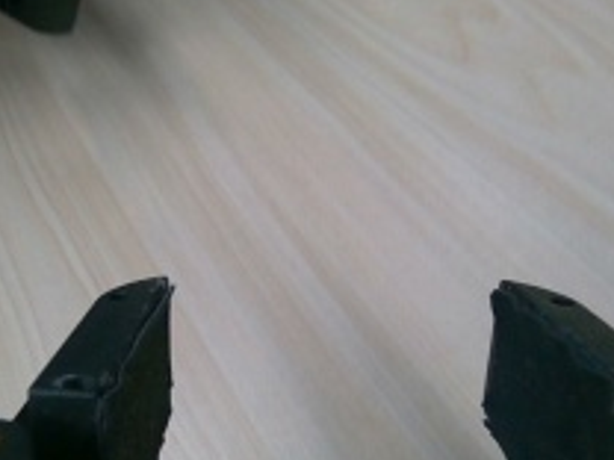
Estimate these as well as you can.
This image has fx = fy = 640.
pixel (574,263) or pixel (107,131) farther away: pixel (107,131)
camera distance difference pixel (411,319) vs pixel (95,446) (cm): 12.1
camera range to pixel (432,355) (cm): 18.0
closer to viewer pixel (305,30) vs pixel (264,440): pixel (264,440)
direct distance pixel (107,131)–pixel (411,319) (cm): 14.9
